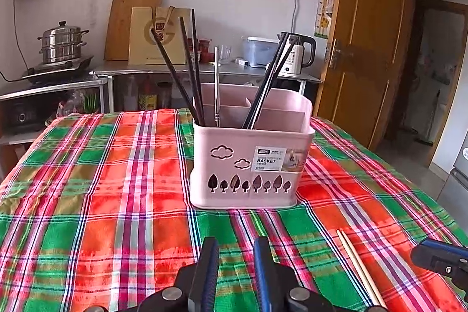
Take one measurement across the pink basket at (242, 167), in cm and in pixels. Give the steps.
Actual size ≈ 13.7 cm
Edges: (194, 145), (308, 152)
Size in pixels = √((308 - 194)² + (152 - 145)²) = 114 px
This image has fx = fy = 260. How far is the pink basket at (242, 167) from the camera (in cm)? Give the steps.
Distance from the camera = focal length × actual size / size in pixels = 260 × 13.7 / 114 = 31.2 cm
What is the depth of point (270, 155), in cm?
30.4
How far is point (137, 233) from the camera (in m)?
0.268
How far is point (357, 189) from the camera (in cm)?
40.2
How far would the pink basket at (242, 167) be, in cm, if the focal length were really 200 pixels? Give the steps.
Distance from the camera = focal length × actual size / size in pixels = 200 × 13.7 / 114 = 24.0 cm
